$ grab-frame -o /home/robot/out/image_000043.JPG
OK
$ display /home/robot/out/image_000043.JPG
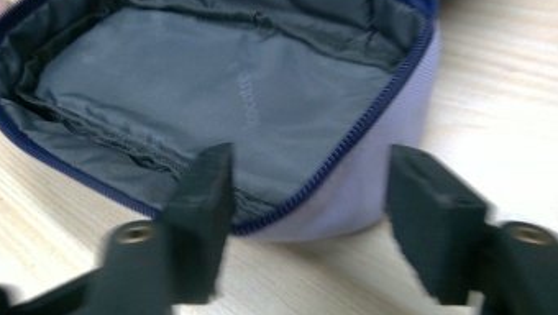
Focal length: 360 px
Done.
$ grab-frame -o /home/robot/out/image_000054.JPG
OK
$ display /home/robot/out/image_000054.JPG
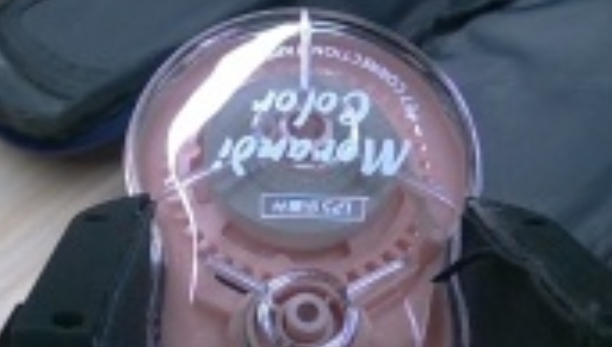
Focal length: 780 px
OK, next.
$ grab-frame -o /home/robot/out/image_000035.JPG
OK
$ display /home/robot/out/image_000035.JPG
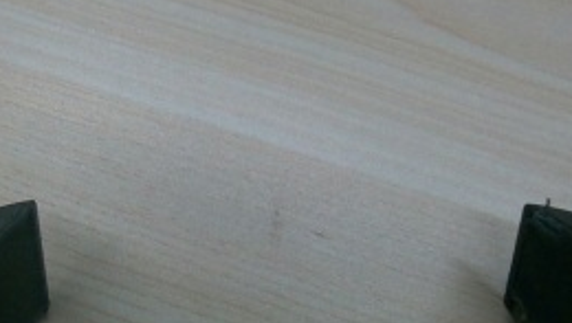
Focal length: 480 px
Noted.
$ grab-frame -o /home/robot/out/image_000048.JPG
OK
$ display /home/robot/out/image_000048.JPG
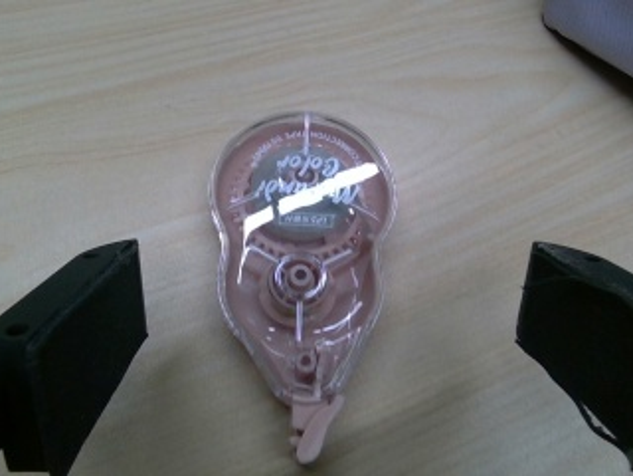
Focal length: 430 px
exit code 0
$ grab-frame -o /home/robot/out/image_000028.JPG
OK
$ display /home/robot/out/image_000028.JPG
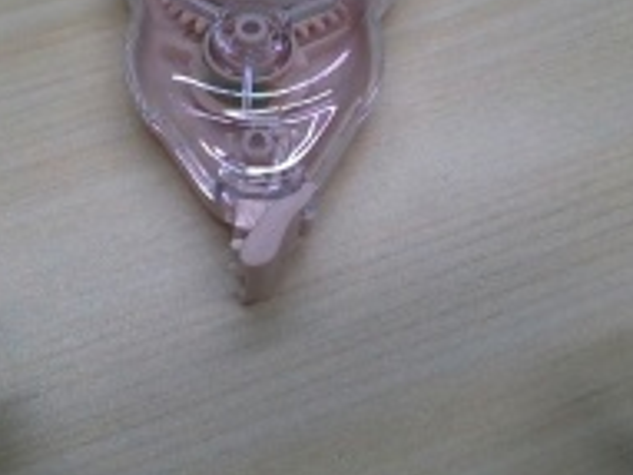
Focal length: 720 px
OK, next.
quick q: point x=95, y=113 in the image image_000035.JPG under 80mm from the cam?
no
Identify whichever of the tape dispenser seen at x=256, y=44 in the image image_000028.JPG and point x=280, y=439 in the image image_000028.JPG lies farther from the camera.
the tape dispenser seen at x=256, y=44 in the image image_000028.JPG
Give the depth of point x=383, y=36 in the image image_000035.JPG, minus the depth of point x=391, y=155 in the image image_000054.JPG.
35mm
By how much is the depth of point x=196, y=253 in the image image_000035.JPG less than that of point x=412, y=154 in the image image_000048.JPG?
42mm
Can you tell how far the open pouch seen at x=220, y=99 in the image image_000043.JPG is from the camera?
approx. 175mm
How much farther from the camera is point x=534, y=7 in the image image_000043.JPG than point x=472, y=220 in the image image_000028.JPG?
46mm
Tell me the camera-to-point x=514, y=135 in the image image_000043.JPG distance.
approx. 140mm
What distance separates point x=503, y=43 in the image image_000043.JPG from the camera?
approx. 159mm
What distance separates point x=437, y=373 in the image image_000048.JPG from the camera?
approx. 111mm
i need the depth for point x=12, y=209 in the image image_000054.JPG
approx. 233mm
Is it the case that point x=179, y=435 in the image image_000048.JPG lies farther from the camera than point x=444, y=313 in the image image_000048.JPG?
no
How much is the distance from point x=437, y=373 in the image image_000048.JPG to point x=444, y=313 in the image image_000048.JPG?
approx. 16mm
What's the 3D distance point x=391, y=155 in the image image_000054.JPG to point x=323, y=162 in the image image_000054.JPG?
approx. 9mm
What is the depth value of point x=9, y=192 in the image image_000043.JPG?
approx. 195mm
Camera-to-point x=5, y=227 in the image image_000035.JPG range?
approx. 67mm
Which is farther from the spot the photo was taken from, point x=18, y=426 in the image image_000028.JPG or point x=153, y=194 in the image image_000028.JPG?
point x=153, y=194 in the image image_000028.JPG
